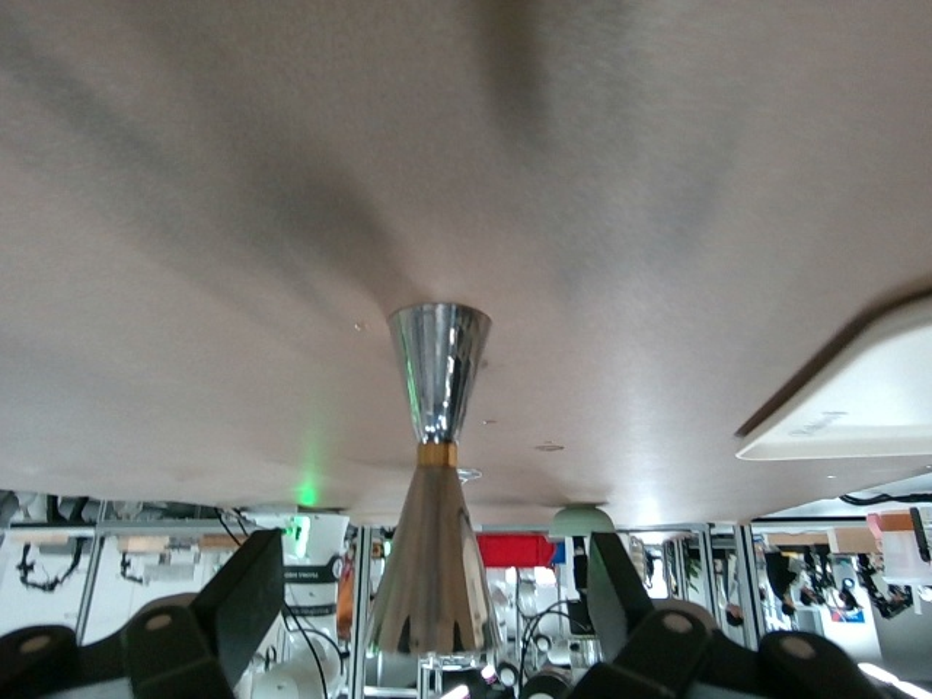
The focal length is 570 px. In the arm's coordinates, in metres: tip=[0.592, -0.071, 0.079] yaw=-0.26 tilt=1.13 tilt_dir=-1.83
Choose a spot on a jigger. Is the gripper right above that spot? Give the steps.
Jigger: pixel (439, 482)
Where the gripper would land: (435, 569)
Error right in the picture ≈ 0.000 m
Error up in the picture ≈ -0.023 m (measured parallel to the ground, though from here the point appears above the landing spot)
Picture right, in the arm's axes = (cos(yaw), sin(yaw)) = (cos(-0.26), sin(-0.26)) = (0.966, -0.257)
Picture up, in the arm's axes = (-sin(yaw), cos(yaw)) = (0.257, 0.966)
Move = error right × picture right + error up × picture up = 0.000 × (0.966, -0.257) + (-0.023) × (0.257, 0.966) = (-0.006, -0.022) m
Target = tip + move = (0.592, -0.071) + (-0.006, -0.022) = (0.586, -0.093) m
Distance to move = √((-0.006)² + (-0.022)²) = 0.023 m
Lined up (within 0.02 m)? 0.023 ≥ 0.02, so no
